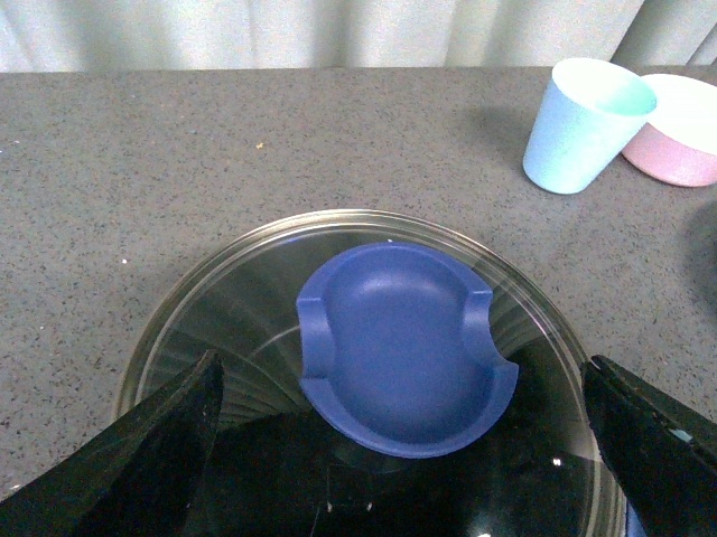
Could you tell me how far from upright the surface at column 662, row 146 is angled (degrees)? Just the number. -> 15
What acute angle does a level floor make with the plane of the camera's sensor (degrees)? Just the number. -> 39
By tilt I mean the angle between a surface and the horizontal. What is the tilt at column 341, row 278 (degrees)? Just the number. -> 35
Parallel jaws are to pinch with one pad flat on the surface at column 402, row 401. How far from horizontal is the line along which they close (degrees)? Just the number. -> 84
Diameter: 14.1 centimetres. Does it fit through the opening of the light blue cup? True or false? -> false
